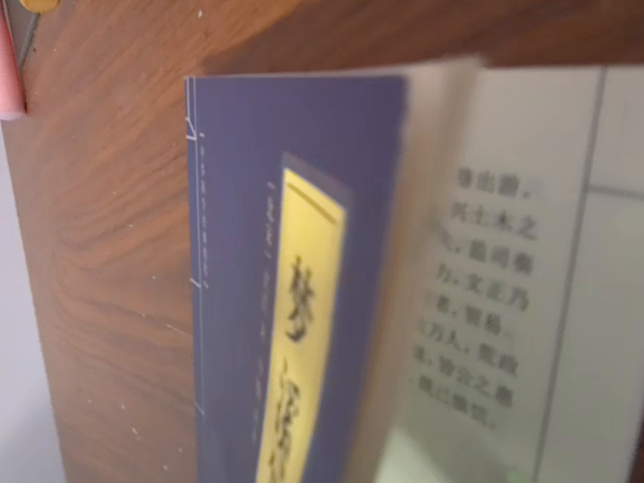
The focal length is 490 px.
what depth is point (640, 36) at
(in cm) 8.2 cm.
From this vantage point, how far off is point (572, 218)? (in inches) 3.5 in.
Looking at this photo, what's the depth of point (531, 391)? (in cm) 10.0 cm.
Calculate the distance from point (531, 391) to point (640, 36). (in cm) 5.5 cm.
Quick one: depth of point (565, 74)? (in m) 0.089 m.
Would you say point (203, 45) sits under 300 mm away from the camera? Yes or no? Yes.
